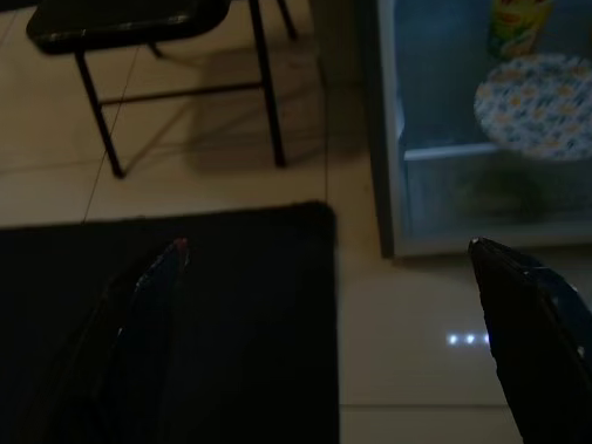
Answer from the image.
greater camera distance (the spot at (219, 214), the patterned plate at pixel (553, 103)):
the spot at (219, 214)
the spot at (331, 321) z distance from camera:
71.8 centimeters
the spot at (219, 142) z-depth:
96.9 centimeters
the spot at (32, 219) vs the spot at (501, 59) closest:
the spot at (501, 59)
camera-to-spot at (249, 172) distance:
91.2 centimeters
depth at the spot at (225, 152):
95.0 centimeters
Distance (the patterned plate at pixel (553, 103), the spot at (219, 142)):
65.0 centimeters
